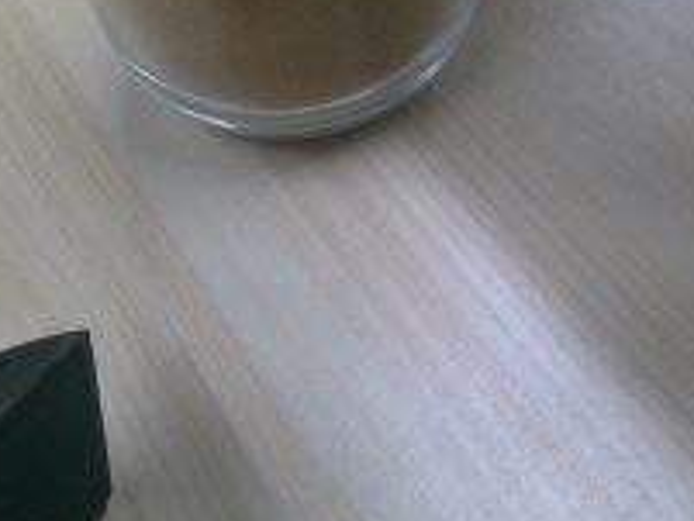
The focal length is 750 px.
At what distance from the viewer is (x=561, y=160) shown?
0.158 m

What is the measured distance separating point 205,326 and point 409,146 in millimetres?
58

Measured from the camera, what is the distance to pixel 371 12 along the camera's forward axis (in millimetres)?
143

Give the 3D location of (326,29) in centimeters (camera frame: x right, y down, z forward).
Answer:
(-0.4, -4.3, 14.3)

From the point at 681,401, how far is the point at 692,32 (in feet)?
0.305

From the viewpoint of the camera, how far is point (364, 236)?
0.153 m

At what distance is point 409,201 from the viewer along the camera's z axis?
0.156 m

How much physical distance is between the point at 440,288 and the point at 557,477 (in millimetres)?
42

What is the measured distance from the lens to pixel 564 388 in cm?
13.4

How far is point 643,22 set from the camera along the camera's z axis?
0.582ft

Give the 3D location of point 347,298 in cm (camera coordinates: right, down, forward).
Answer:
(0.0, 0.8, 14.6)

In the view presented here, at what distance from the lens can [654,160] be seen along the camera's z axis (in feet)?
0.515

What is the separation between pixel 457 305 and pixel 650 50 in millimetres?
81

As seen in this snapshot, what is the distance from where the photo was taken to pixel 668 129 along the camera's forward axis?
16.1cm

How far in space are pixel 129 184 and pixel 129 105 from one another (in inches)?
0.85

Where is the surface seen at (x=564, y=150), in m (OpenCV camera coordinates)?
(0.047, -0.024, 0.160)

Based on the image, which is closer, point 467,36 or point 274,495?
point 274,495

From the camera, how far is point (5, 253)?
15.7cm

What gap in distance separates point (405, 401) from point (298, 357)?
0.022 meters
